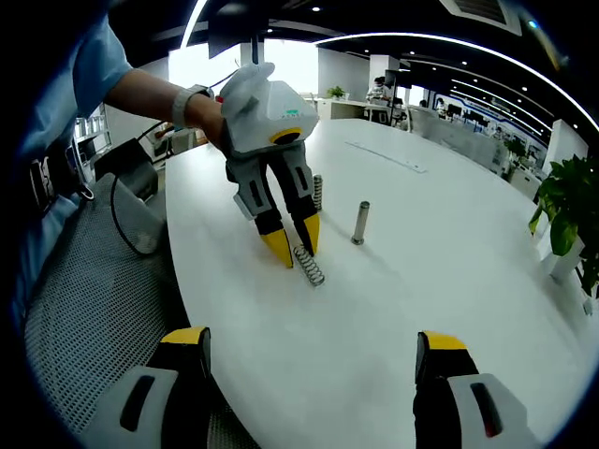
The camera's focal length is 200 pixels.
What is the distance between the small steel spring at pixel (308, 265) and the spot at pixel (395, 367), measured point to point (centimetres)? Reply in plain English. distance from the small steel spring at pixel (308, 265) to the spot at pixel (395, 367) is roughly 14.0 centimetres
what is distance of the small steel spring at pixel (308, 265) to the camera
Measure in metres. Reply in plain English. From the lens, the small steel spring at pixel (308, 265) is about 0.217 metres away.
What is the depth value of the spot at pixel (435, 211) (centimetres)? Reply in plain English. The estimated depth of the spot at pixel (435, 211) from the camera is 31.5 centimetres.
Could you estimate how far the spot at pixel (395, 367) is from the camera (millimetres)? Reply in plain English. Measured from the camera, the spot at pixel (395, 367) is 137 millimetres away.
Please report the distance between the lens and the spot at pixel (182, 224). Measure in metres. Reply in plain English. The camera sees the spot at pixel (182, 224) at a depth of 0.288 metres.
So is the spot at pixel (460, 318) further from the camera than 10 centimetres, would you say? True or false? True.
